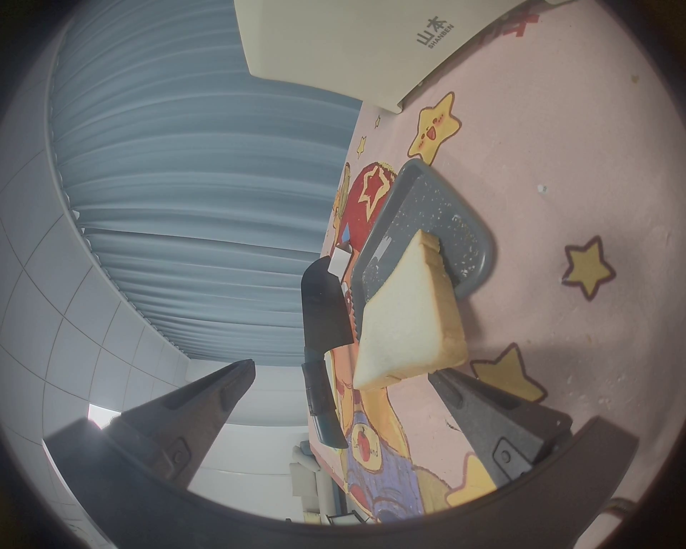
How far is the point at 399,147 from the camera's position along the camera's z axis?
0.163m

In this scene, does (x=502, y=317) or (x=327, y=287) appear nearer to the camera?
(x=502, y=317)

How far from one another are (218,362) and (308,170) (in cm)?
384.1

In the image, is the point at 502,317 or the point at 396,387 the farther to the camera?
the point at 396,387

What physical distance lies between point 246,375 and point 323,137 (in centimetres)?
92.3

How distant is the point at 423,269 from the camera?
8.8cm

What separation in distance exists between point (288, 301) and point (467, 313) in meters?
1.676

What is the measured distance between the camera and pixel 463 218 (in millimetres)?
85

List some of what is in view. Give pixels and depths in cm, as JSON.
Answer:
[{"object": "bread", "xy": [412, 312], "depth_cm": 8.6}]

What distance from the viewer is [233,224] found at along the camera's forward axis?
1.004 metres

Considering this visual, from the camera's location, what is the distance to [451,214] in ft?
0.306

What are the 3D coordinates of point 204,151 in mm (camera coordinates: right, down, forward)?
(-669, -594, 660)

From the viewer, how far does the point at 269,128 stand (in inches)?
25.82

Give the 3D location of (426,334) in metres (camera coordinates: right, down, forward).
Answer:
(0.034, 0.025, 0.070)

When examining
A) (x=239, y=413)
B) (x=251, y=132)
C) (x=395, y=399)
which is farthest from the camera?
(x=239, y=413)

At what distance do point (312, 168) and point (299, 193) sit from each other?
16.7 cm

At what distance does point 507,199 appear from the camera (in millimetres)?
65

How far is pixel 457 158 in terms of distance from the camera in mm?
94
